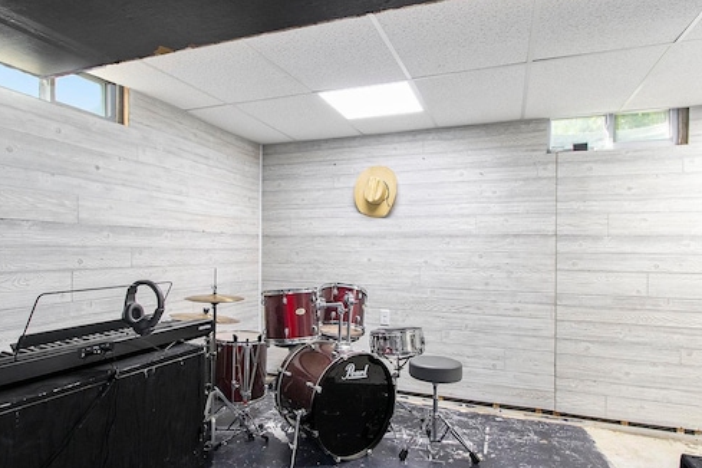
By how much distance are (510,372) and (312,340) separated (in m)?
1.82

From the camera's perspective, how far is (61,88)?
2.51 meters

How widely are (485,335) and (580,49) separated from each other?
231 centimetres

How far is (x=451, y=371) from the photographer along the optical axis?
2.81 meters

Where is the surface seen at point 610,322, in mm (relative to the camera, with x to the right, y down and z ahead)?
(2015, 692, 3541)

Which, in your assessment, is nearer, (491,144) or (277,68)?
(277,68)

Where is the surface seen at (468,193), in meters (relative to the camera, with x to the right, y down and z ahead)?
(1.02, -0.35, 3.91)

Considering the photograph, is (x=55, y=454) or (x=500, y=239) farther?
(x=500, y=239)

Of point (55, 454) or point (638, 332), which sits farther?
point (638, 332)

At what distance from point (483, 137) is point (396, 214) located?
995 mm

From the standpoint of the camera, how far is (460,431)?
326 centimetres

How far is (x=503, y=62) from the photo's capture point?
2599mm

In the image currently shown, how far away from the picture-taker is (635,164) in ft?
11.6

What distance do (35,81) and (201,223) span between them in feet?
5.12

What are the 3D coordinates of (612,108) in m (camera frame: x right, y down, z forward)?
(1.95, -0.94, 3.44)

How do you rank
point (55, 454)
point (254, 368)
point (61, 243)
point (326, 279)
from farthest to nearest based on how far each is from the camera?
point (326, 279) → point (254, 368) → point (61, 243) → point (55, 454)

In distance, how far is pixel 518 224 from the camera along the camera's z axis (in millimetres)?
3773

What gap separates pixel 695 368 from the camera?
132 inches

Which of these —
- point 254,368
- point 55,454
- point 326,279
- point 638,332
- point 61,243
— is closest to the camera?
point 55,454

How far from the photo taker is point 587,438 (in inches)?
128

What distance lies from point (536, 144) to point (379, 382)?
2.35 metres

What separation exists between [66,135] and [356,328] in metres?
2.35

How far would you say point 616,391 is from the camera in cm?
351
